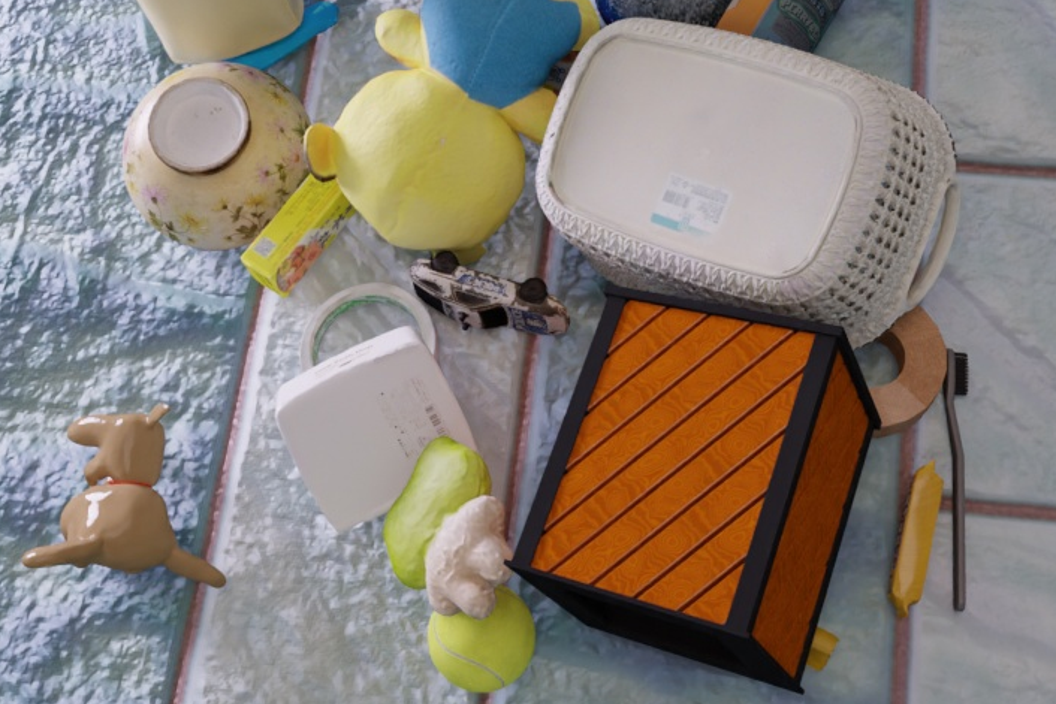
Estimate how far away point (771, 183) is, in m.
0.779
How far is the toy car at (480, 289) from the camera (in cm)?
91.6
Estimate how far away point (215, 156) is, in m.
0.941
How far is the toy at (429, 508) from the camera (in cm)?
80.1
